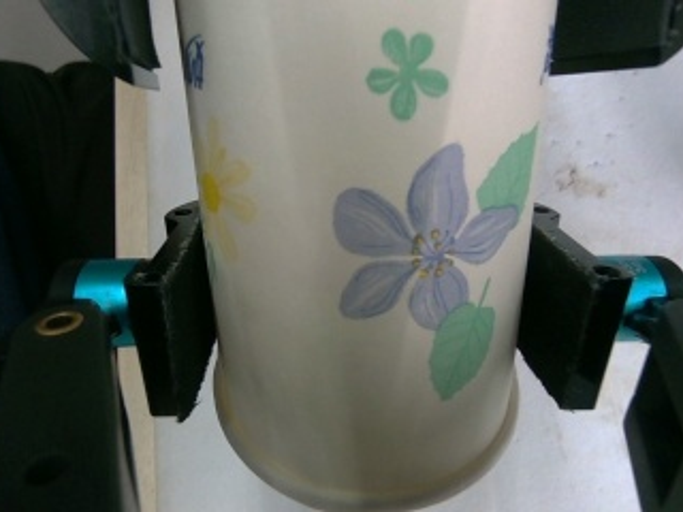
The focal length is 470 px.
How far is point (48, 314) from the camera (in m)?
0.071
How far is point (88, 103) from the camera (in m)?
0.298
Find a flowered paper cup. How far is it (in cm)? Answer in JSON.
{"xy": [366, 101], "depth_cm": 5.9}
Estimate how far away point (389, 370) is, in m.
0.074
